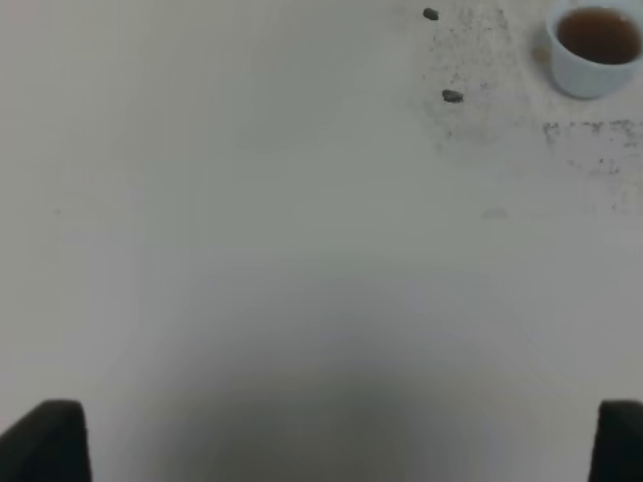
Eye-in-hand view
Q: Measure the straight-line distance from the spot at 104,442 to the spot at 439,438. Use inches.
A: 5.4 inches
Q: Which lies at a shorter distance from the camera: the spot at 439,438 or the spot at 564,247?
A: the spot at 439,438
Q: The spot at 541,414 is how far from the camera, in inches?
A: 13.6 inches
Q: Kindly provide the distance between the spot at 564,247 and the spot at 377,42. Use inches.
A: 6.2 inches
